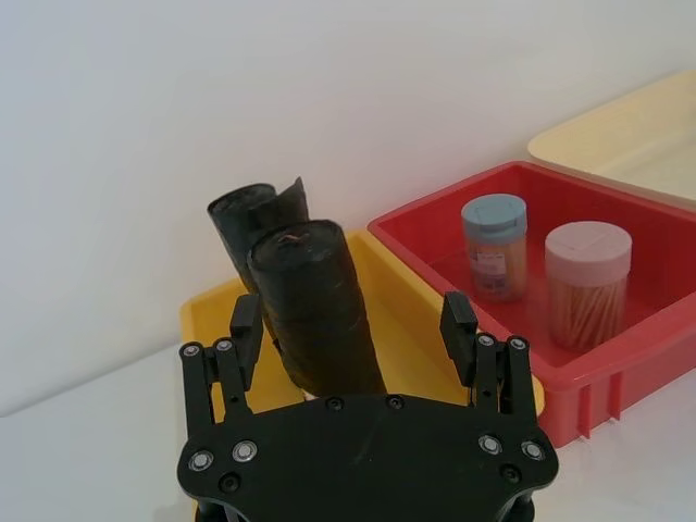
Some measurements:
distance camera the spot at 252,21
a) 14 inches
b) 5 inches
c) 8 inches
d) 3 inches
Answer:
a)
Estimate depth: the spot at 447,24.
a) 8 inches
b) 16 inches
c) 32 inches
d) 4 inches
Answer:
b)
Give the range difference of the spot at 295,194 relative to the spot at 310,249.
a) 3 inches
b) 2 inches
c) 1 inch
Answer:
a)
